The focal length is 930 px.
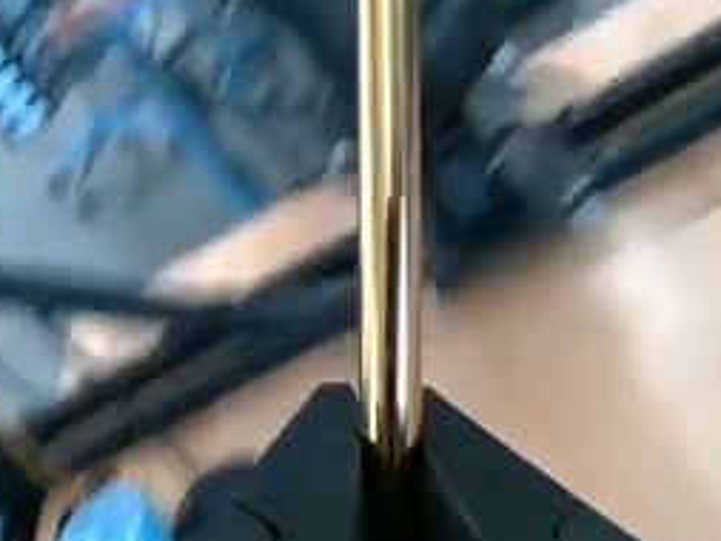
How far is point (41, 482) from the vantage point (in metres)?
0.609

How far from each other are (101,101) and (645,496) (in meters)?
2.985

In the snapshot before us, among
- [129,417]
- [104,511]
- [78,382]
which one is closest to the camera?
[104,511]

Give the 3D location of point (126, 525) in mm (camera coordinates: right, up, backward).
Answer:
(-126, -137, -488)

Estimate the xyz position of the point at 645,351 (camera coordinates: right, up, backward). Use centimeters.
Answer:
(13.6, -3.9, -45.5)

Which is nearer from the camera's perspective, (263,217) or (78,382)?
(78,382)

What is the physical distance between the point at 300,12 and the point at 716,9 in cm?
28.7

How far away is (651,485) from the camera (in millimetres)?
401

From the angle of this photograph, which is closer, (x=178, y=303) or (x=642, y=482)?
(x=642, y=482)

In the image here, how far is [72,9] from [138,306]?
4.362 ft

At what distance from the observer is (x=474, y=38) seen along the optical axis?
50.5 cm

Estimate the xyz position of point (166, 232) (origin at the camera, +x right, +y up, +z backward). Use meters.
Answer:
(-0.578, 0.115, -2.706)

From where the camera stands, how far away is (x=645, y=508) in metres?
0.394

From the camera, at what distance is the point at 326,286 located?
0.593 metres

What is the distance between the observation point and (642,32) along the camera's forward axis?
0.643 meters

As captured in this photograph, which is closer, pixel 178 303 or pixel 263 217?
pixel 178 303

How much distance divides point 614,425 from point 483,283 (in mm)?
140

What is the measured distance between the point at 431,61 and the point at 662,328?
17.9 centimetres

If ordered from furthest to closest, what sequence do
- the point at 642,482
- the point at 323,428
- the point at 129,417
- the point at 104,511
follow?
the point at 129,417, the point at 104,511, the point at 642,482, the point at 323,428

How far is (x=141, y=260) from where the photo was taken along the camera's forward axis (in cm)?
265.7

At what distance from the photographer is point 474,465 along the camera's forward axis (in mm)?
83

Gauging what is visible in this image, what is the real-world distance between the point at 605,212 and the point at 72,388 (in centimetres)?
38.2

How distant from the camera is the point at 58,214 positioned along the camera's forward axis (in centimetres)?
321.9
